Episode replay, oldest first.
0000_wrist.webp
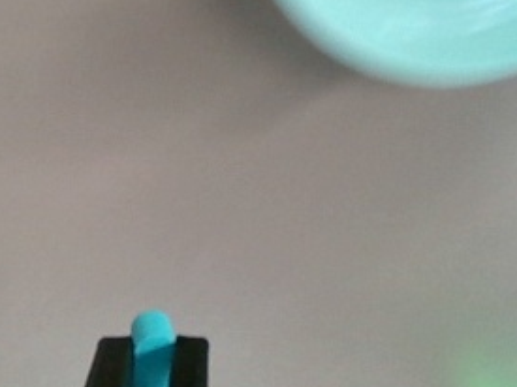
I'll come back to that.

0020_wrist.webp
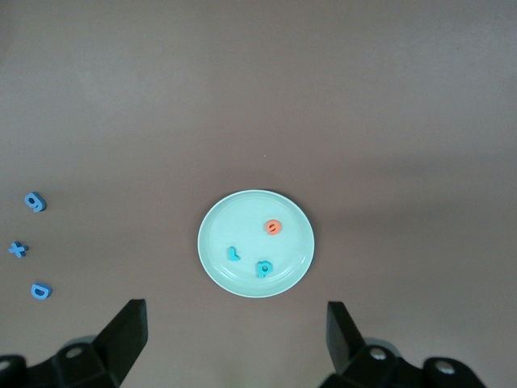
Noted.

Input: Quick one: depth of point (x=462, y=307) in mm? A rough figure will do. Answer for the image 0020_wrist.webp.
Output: 578
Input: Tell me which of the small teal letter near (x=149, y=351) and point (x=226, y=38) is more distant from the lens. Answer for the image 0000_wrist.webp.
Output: point (x=226, y=38)
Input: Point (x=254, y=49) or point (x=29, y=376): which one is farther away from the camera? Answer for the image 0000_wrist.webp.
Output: point (x=29, y=376)
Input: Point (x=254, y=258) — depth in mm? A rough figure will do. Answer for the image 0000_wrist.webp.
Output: 321
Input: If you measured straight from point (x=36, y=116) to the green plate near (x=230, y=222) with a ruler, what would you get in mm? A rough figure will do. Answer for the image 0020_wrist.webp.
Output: 367
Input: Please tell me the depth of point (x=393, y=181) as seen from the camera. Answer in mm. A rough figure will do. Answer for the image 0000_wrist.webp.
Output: 322
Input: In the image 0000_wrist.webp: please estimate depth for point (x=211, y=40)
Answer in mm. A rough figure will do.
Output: 250
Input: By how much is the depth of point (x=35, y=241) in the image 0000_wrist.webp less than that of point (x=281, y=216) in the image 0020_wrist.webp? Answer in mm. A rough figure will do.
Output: 263
